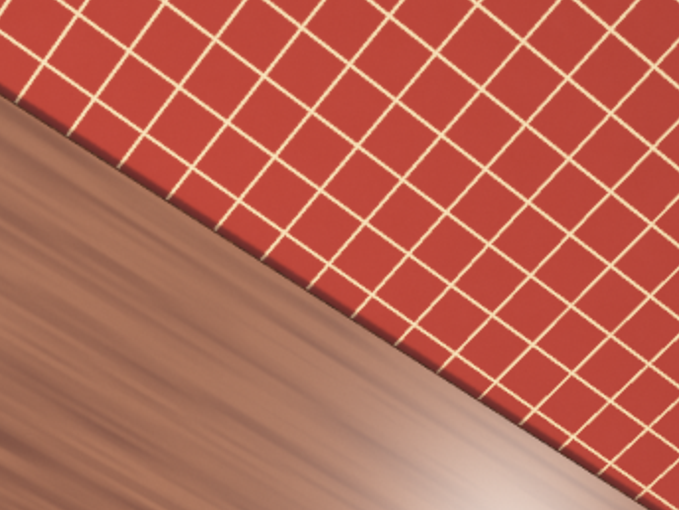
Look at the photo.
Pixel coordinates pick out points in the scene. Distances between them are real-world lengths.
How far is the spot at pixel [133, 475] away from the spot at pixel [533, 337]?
0.094 metres
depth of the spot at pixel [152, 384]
0.217 metres
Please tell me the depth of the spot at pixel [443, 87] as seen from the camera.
0.196 metres
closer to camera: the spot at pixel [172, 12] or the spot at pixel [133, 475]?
The spot at pixel [172, 12]
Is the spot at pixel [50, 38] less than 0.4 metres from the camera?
Yep
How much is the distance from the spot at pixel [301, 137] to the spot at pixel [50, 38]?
0.052 metres
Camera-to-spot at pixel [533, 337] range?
0.221 metres
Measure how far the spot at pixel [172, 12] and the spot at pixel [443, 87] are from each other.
0.054 metres
